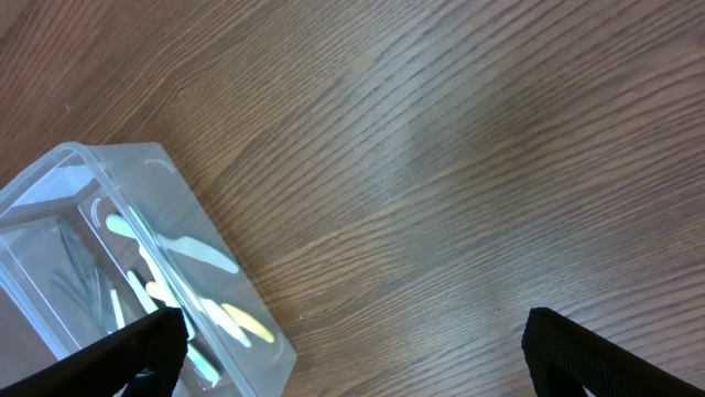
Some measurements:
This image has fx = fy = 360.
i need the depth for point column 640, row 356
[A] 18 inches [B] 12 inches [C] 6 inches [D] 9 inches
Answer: [B] 12 inches
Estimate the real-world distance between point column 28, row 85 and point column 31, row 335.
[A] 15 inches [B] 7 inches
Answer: [A] 15 inches
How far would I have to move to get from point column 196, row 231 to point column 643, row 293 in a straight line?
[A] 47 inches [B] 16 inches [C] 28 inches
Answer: [B] 16 inches
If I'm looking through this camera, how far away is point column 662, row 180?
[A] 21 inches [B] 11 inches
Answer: [B] 11 inches
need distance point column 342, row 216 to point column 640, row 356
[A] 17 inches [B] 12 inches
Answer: [B] 12 inches
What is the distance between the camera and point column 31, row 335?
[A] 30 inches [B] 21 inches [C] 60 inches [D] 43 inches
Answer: [B] 21 inches
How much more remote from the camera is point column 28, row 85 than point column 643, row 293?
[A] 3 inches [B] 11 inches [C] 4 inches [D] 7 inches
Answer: [C] 4 inches
